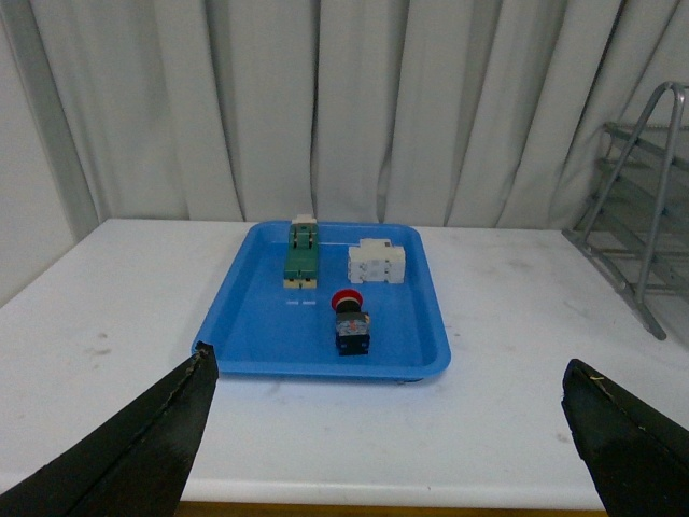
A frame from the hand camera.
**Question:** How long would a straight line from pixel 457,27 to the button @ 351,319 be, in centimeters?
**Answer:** 41.0 cm

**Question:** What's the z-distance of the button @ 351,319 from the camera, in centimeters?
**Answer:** 47.3 cm

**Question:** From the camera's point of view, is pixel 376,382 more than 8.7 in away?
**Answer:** yep

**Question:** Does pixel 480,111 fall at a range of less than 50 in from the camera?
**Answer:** yep

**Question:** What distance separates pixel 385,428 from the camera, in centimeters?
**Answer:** 39.1 cm

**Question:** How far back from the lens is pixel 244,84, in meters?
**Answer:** 0.608 m

